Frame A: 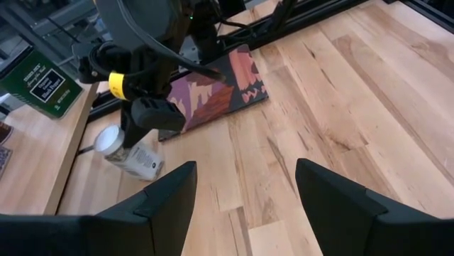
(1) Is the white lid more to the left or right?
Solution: Left
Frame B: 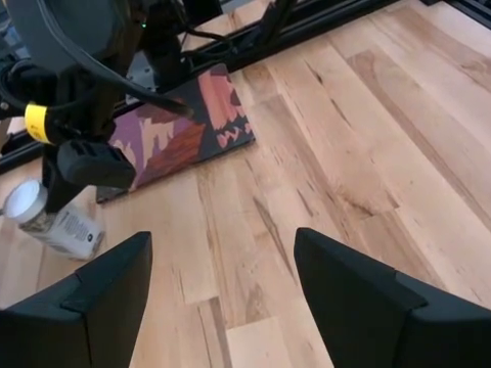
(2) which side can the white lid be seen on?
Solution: Left
